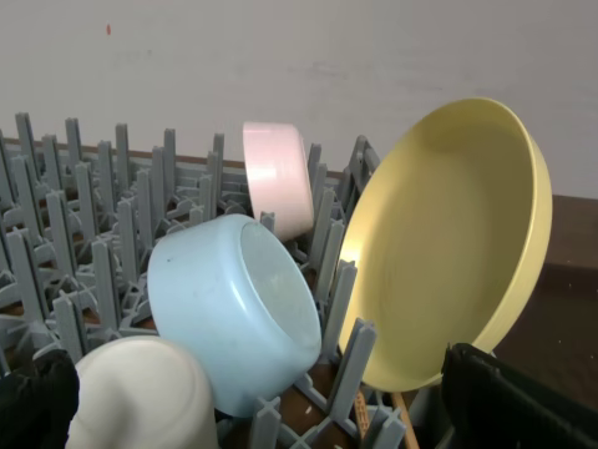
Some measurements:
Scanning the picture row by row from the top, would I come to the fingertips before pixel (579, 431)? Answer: yes
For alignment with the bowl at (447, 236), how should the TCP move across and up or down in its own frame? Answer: 0.121 m to the right, 0.046 m down
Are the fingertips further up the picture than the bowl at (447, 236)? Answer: no
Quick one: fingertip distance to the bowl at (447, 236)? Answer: 0.202 m
